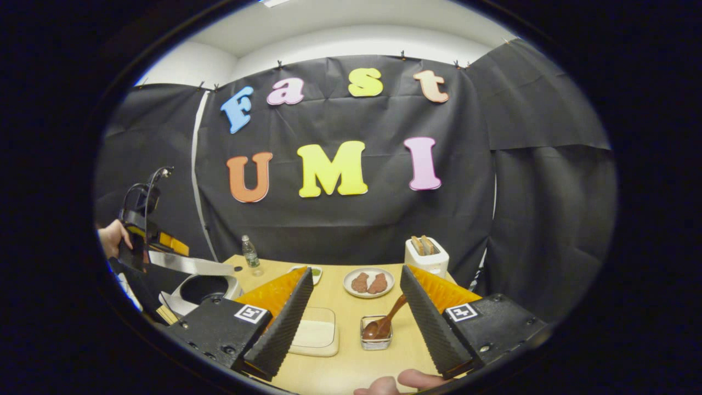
Depth to the brown wooden spoon @ x=386, y=324, please. (in inches) Round it. Answer in JSON.
=> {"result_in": 12}
Say the depth of the spot at x=413, y=123. (in inches) Round it. Answer in JSON.
=> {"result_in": 34}
how far away is the spot at x=486, y=260 from the camera in this shot
(in inches) Round it. Answer in JSON.
=> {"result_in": 32}
Please estimate how far the spot at x=460, y=295 lies from the brown wooden spoon @ x=386, y=324. (in inches) Round it. Answer in JSON.
=> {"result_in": 13}
Is the spot at x=460, y=295 less than 1 inch out from the lens? Answer in JSON.
=> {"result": false}
